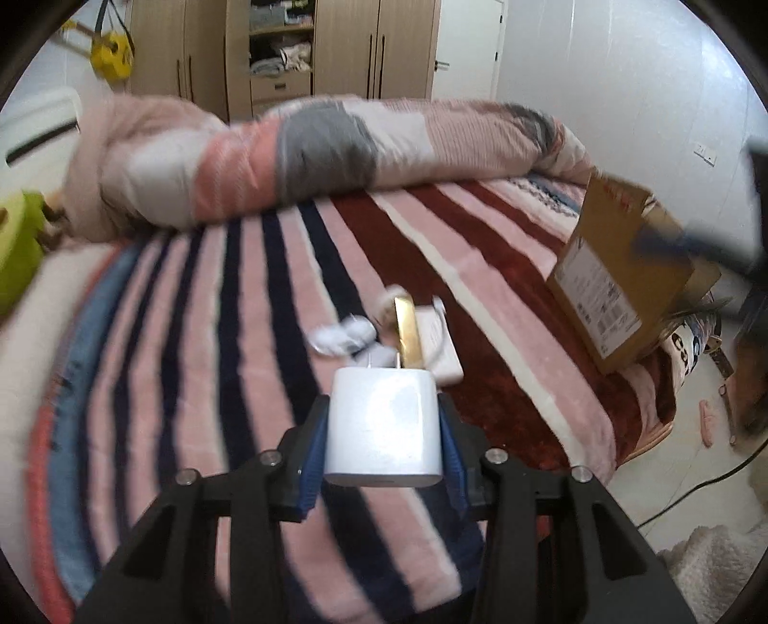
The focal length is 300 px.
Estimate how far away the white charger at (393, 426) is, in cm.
10.6
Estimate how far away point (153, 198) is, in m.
0.369
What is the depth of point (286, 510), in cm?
6.1
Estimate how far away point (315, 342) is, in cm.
27.6
